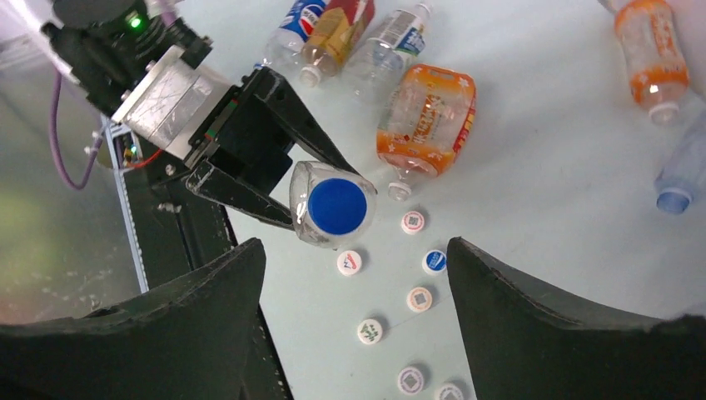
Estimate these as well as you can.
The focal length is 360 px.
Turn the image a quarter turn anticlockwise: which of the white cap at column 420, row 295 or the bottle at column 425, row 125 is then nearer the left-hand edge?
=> the bottle
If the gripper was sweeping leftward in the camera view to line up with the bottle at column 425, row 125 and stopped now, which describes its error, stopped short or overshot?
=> overshot
